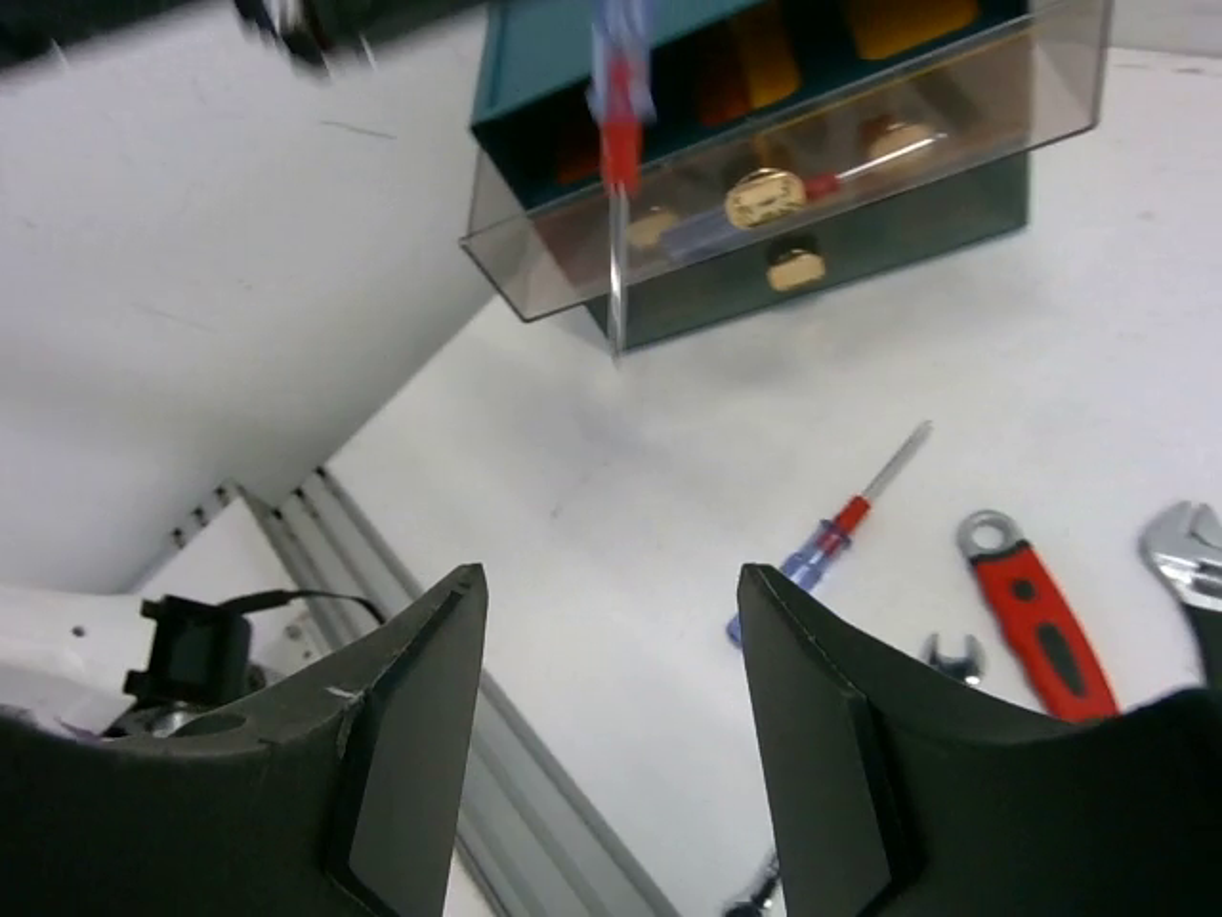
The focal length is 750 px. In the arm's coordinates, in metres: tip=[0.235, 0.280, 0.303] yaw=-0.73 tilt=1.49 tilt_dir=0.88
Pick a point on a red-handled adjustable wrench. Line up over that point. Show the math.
Red-handled adjustable wrench: pixel (1041, 629)
Spot straight below the gripper: (868, 844)
Gap right in the picture ≈ 0.110 m
Gap up in the picture ≈ 0.090 m
Picture right, in the arm's axes = (cos(yaw), sin(yaw)) = (cos(-0.73), sin(-0.73)) = (0.745, -0.667)
Picture up, in the arm's axes = (-sin(yaw), cos(yaw)) = (0.667, 0.745)
Move = gap right × picture right + gap up × picture up = 0.110 × (0.745, -0.667) + 0.090 × (0.667, 0.745) = (0.142, -0.006) m
Goal = tip + move = (0.235, 0.280) + (0.142, -0.006) = (0.377, 0.274) m
Distance to move = √(0.142² + (-0.006)²) = 0.142 m
Lined up before the move (within 0.02 m)? 0.142 ≥ 0.02, so no
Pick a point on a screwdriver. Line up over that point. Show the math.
Screwdriver: pixel (825, 545)
Spot straight below the gripper: (868, 844)
Gap right in the picture ≈ 0.009 m, after correcting for the viewing angle (in raw pixels, the point is left of the landing spot)
Gap up in the picture ≈ 0.164 m
Picture right, in the arm's axes = (cos(yaw), sin(yaw)) = (cos(-0.73), sin(-0.73)) = (0.745, -0.667)
Picture up, in the arm's axes = (-sin(yaw), cos(yaw)) = (0.667, 0.745)
Move = gap right × picture right + gap up × picture up = 0.009 × (0.745, -0.667) + 0.164 × (0.667, 0.745) = (0.116, 0.116) m
Goal = tip + move = (0.235, 0.280) + (0.116, 0.116) = (0.351, 0.396) m
Distance to move = √(0.116² + 0.116²) = 0.164 m
Lined up before the move (within 0.02 m)? 0.164 ≥ 0.02, so no
